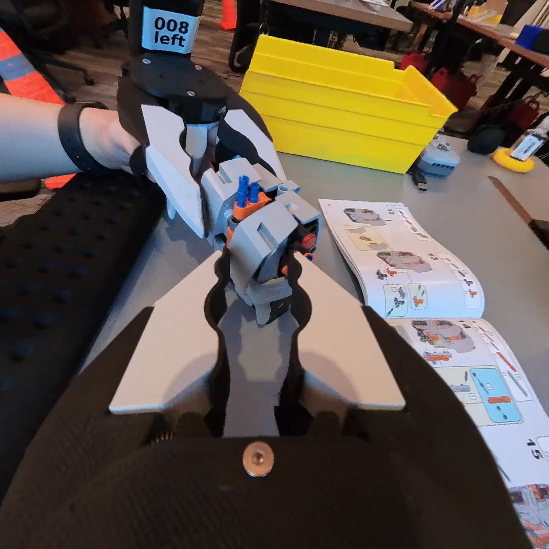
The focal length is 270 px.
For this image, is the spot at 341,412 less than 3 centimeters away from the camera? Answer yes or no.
No.
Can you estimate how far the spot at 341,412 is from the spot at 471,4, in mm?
4581
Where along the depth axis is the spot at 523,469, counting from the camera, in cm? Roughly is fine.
19
